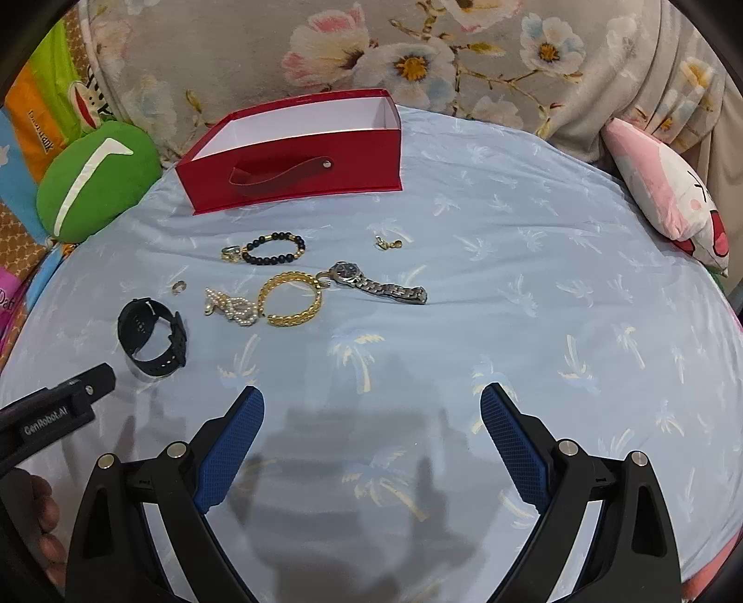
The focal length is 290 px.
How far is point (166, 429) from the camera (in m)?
0.16
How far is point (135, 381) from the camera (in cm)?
18.7
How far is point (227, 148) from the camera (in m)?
0.45
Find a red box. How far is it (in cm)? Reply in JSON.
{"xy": [326, 143], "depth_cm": 30.7}
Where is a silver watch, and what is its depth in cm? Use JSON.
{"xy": [344, 273], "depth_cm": 25.2}
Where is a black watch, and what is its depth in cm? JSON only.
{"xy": [138, 319], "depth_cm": 19.8}
